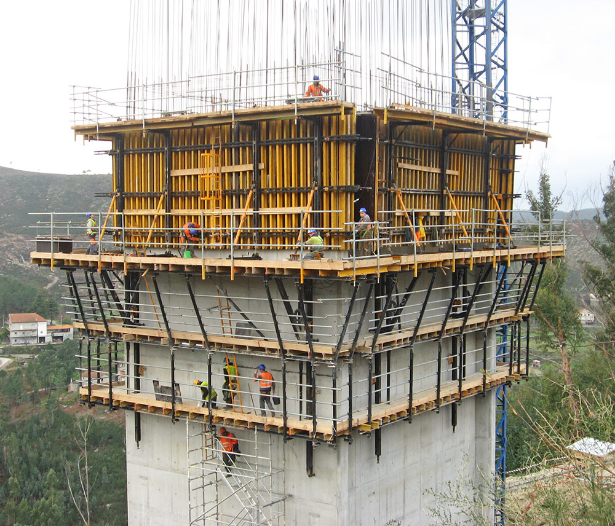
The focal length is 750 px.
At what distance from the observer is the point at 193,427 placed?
958 inches

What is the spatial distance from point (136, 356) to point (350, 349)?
28.2 feet

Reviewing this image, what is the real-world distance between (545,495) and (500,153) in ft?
47.9

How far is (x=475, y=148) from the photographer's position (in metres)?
26.9

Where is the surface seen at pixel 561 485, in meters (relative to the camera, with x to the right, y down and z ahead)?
(7.80, 6.83, 22.86)

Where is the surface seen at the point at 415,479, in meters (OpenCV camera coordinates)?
(3.61, 7.25, 24.94)

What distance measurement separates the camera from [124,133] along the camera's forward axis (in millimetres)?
24797

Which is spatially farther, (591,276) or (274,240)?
(591,276)

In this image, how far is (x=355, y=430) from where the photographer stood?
21.2 m

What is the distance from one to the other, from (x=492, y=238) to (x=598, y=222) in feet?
101

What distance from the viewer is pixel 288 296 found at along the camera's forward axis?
2198cm

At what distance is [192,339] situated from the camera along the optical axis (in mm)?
22688

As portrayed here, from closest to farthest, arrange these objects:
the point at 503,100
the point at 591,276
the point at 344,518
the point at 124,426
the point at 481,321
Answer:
the point at 344,518, the point at 481,321, the point at 503,100, the point at 591,276, the point at 124,426

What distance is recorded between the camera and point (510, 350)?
93.0ft

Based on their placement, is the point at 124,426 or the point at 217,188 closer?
the point at 217,188

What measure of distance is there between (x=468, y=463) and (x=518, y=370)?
4.06 meters

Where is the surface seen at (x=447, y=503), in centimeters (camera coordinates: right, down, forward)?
(490, 844, 2612)

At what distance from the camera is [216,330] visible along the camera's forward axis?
2353 cm

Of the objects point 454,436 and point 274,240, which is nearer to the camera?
point 274,240

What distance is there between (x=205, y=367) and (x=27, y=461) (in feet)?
173

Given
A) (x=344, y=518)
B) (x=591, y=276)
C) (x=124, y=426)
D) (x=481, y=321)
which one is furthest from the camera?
(x=124, y=426)

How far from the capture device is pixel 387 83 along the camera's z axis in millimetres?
22891

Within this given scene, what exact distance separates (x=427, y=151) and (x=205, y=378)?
10.4 metres
